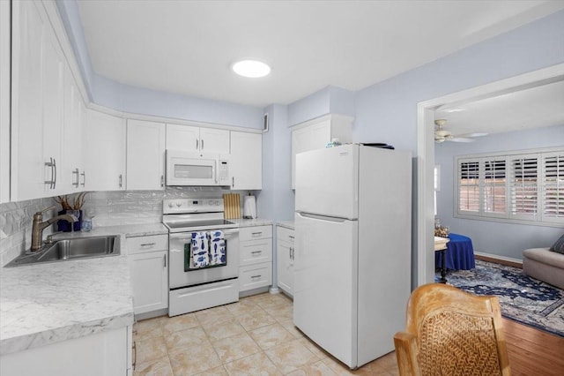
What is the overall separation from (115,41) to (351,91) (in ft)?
7.40

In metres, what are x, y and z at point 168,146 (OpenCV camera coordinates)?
(-1.33, -0.48, 3.29)

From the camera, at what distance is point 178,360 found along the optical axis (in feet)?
7.25

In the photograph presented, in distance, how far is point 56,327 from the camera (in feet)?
3.13

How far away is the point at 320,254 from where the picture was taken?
2.34 metres

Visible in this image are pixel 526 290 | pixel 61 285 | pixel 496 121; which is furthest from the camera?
pixel 496 121

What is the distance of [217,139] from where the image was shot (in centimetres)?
358

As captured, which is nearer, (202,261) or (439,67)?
(439,67)

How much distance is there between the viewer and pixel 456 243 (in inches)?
166

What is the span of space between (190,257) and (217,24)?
7.17 feet

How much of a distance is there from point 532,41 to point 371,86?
4.37 feet

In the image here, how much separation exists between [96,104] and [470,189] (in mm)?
6661

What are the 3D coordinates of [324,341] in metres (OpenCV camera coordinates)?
(0.35, 1.26, 2.29)

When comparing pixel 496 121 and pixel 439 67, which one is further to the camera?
pixel 496 121

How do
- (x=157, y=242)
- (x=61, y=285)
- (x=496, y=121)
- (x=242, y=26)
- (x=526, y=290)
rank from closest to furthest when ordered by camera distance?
1. (x=61, y=285)
2. (x=242, y=26)
3. (x=157, y=242)
4. (x=526, y=290)
5. (x=496, y=121)

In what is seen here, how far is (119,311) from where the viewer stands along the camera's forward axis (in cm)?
109

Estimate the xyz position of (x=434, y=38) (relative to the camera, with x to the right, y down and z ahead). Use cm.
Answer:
(111, -108, 203)

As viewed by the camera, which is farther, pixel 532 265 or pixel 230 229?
pixel 532 265

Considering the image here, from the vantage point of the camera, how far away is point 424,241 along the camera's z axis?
7.83ft

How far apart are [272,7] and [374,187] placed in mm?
1418

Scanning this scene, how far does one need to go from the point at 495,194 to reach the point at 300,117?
4.64 m

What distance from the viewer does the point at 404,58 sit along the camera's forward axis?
7.70 ft

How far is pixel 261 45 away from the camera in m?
2.16
